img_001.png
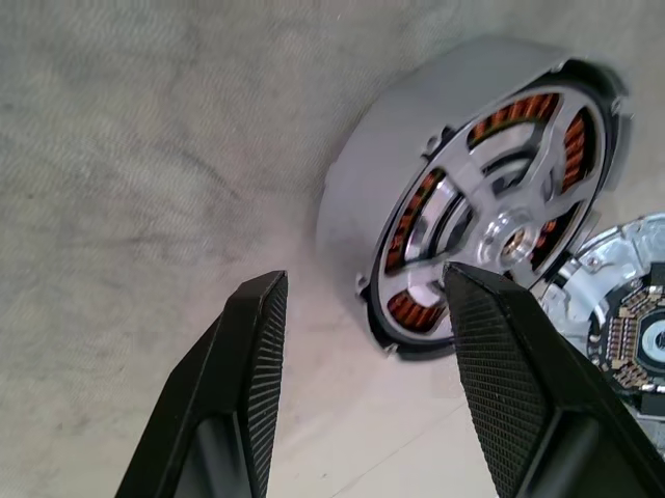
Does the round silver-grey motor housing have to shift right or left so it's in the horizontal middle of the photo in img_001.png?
left
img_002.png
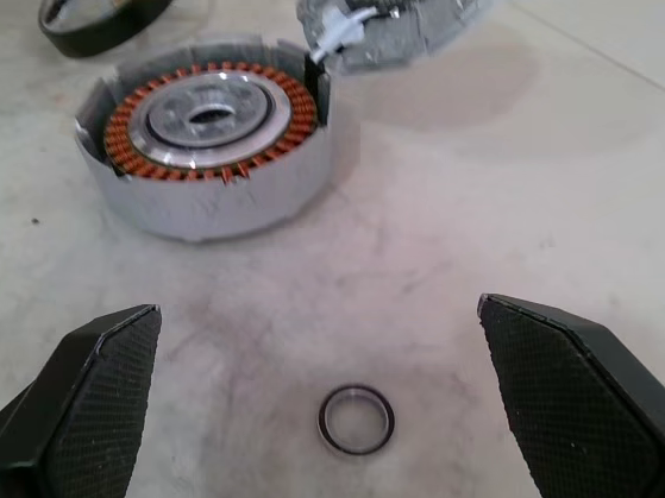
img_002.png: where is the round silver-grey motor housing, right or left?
left
